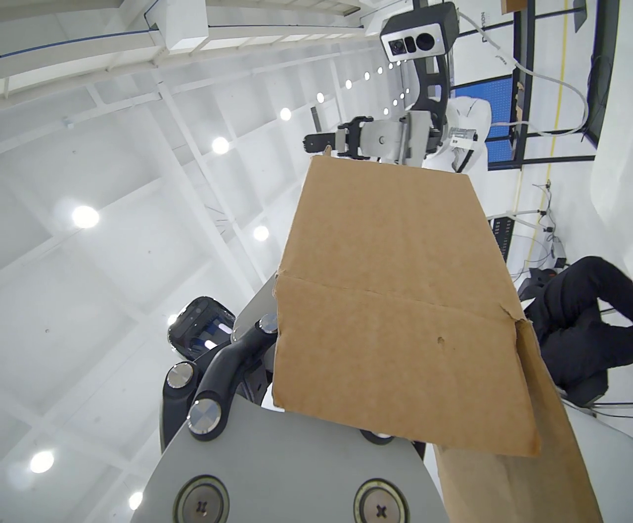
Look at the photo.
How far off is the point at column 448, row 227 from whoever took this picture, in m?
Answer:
Approximately 0.088 meters.
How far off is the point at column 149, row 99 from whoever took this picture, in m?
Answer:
Approximately 3.152 meters.
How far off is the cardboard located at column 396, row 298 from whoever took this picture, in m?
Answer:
Approximately 0.069 meters.
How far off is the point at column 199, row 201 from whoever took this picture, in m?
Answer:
Approximately 3.634 meters.
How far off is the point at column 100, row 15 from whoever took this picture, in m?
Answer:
Approximately 2.673 meters.
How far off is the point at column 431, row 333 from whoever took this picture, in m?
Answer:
Approximately 0.063 meters.
